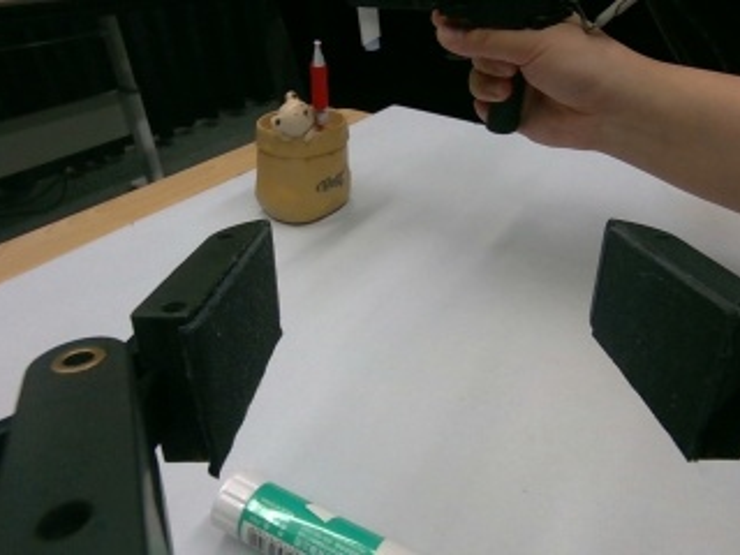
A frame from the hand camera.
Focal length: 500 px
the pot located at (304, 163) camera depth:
40 cm
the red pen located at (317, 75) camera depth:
36 cm
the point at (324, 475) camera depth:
24 cm
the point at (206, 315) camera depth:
8 cm
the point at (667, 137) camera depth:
29 cm
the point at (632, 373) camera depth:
10 cm
